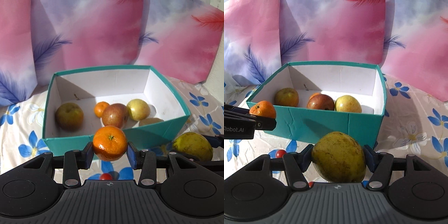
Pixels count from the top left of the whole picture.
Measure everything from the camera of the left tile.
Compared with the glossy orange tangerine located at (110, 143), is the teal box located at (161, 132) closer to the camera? no
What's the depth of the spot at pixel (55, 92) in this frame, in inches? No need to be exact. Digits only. 12
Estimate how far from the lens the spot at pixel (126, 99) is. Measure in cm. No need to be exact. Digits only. 41
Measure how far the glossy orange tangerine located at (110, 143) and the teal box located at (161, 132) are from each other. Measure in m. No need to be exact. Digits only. 0.15
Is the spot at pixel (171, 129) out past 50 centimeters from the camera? no
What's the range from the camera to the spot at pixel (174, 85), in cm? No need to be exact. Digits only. 49
